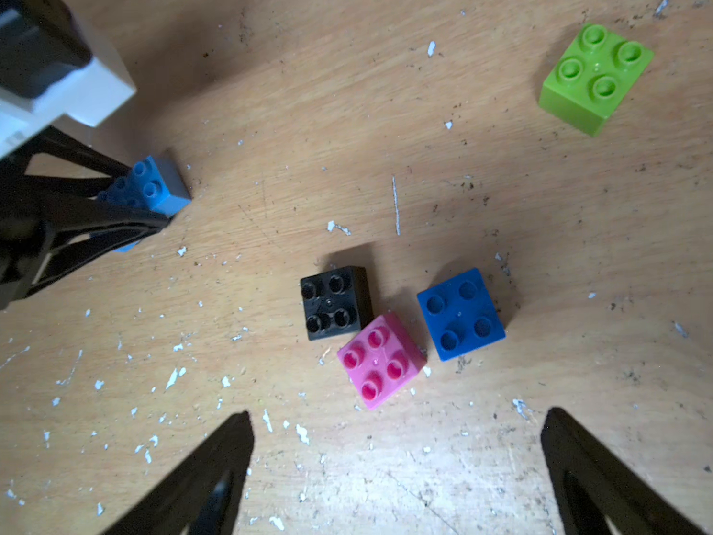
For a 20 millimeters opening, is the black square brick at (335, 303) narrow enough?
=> nope
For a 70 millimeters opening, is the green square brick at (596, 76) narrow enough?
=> yep
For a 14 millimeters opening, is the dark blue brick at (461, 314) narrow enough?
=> nope
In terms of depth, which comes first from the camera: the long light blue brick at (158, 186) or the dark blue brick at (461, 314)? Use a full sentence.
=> From the camera's viewpoint, the closer of the long light blue brick at (158, 186) and the dark blue brick at (461, 314) is the dark blue brick.
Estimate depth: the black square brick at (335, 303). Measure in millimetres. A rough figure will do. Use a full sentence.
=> The black square brick at (335, 303) lies at roughly 167 millimeters from the camera.
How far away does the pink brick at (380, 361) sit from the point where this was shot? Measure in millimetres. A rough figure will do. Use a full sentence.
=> From the viewpoint of this photo, the pink brick at (380, 361) is 157 millimeters away.
